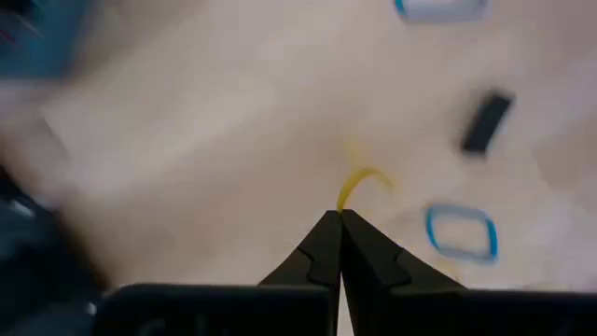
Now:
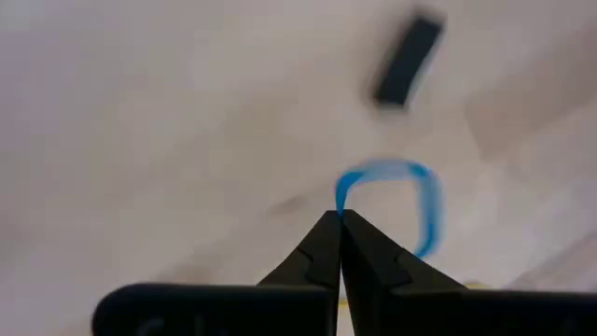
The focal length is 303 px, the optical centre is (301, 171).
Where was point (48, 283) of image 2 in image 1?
[255, 259]
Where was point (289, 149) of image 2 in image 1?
[402, 183]
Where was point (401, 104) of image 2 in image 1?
[482, 153]
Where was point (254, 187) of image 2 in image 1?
[378, 207]
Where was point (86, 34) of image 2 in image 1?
[288, 118]
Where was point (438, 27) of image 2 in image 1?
[509, 101]
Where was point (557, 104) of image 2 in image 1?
out of view
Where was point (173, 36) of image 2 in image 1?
[334, 117]
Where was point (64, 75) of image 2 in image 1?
[275, 141]
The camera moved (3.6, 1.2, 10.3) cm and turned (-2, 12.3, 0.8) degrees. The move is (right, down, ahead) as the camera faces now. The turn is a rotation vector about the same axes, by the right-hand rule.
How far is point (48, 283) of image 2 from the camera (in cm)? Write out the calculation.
Match in image 1: (255, 259)
Lens distortion: small
Without the rotation = (255, 259) rotated by (2, -12.3, -0.8) degrees = (187, 253)
Parallax in x = 187 - 48 = 139 px
Pixels from centre = 187 - 301 = -114 px
Depth = (focal length · move right - pixels from centre · move ahead) / parallax = (303 · 3.6 - (-114) · 10.3) / 139 = (1090.8 - (-1174.2)) / 139 = 2265 / 139 = 16.3 cm
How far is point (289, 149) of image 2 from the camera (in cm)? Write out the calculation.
Match in image 1: (402, 183)
Lens distortion: small
Without the rotation = (402, 183) rotated by (2, -12.3, -0.8) degrees = (334, 171)
Parallax in x = 334 - 289 = 45 px
Pixels from centre = 334 - 301 = 33 px
Depth = (focal length · move right - pixels from centre · move ahead) / parallax = (303 · 3.6 - 33 · 10.3) / 45 = (1090.8 - 339.9) / 45 = 750.9 / 45 = 16.7 cm
